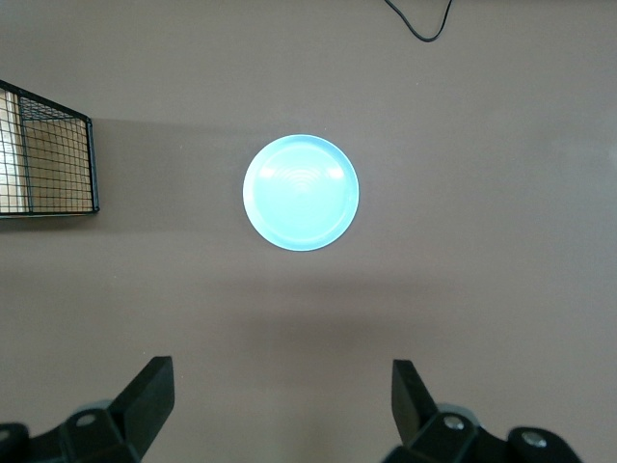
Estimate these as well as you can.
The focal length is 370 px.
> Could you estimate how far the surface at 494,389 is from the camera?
Around 0.628 m.
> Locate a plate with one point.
301,195
